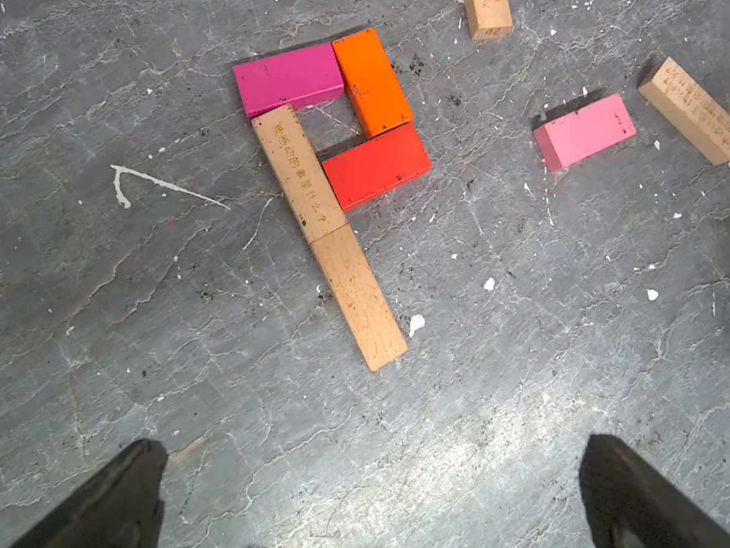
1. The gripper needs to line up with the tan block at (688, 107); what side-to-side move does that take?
21 cm right
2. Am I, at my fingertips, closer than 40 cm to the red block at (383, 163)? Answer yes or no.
yes
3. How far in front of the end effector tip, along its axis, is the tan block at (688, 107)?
approximately 24 cm
